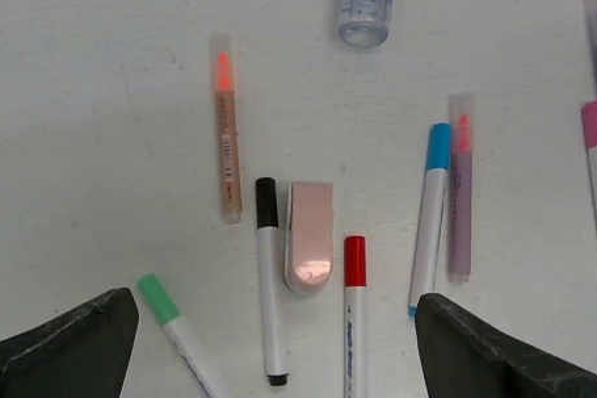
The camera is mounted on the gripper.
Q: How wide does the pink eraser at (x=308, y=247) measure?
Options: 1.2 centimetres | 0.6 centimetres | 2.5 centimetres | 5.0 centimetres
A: 2.5 centimetres
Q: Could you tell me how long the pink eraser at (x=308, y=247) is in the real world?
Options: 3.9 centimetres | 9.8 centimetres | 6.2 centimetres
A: 6.2 centimetres
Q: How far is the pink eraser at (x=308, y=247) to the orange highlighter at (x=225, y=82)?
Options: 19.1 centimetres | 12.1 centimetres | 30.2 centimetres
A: 12.1 centimetres
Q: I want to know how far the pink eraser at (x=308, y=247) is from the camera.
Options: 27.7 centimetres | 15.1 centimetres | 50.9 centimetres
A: 27.7 centimetres
